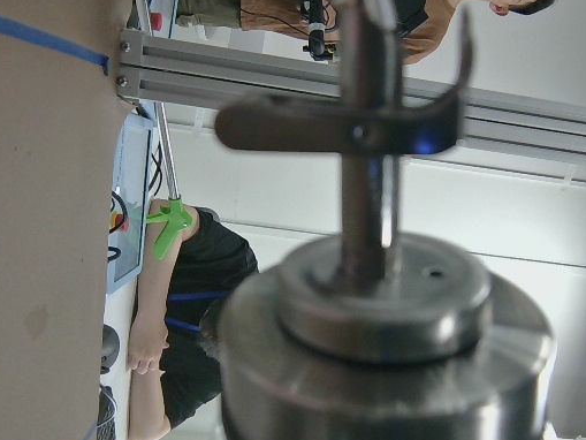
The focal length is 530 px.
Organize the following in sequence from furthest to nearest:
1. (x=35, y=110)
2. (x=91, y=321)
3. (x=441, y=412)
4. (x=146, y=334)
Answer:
(x=146, y=334), (x=91, y=321), (x=35, y=110), (x=441, y=412)

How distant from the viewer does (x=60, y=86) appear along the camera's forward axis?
41.7 cm

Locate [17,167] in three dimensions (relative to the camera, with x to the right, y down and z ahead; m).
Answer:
(-0.183, -0.035, 0.363)

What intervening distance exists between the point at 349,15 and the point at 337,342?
8.7cm

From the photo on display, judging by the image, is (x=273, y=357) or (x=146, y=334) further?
(x=146, y=334)

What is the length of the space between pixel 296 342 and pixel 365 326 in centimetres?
2.2

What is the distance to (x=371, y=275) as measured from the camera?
155 millimetres

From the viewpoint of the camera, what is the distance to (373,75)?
143 millimetres

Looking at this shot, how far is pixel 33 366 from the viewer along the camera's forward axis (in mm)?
429

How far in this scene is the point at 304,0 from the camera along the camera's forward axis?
1497 millimetres

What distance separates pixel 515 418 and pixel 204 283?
1279 mm

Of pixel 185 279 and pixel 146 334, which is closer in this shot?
pixel 146 334

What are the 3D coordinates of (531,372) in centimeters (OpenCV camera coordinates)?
(6.5, 4.1, 14.0)

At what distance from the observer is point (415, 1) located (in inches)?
44.87

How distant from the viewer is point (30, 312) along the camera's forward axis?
1.350 feet

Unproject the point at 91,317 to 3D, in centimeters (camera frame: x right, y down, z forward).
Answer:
(-20.9, 10.1, 56.0)

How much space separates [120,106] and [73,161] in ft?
0.358

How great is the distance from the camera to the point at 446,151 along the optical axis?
155 millimetres

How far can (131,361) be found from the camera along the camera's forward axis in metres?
1.182

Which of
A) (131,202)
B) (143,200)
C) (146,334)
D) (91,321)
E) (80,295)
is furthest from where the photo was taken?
(146,334)

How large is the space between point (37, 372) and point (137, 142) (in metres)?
0.571

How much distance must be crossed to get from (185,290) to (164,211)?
0.367m

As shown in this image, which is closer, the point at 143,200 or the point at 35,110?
the point at 35,110
